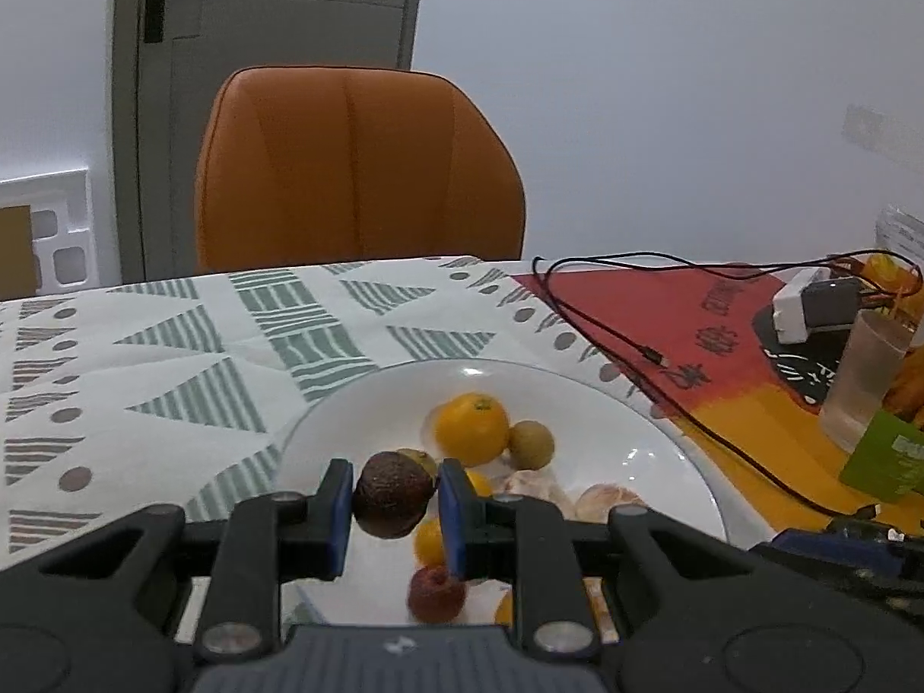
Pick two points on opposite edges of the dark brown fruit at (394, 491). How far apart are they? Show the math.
True size ≈ 2.3 cm
Endpoints: (382, 539), (405, 450)
Size in the image = sqrt((405 - 382)^2 + (539 - 450)^2) = 92 px
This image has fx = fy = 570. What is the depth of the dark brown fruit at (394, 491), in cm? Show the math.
Distance = focal length * true size / size in the image = 570 * 2.3 / 92 = 14.2 cm
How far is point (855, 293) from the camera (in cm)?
43.2
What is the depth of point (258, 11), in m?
1.340
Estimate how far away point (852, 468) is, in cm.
30.2
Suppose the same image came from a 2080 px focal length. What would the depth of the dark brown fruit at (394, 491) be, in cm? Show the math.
Distance = focal length * true size / size in the image = 2080 * 2.3 / 92 = 52.0 cm
